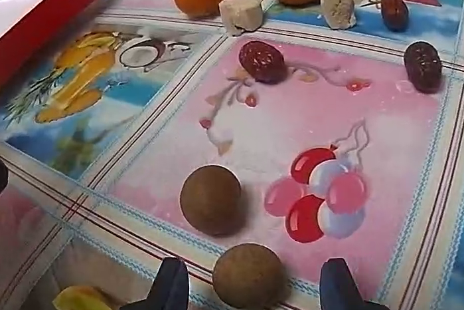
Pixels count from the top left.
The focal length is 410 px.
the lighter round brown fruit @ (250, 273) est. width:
2.4 cm
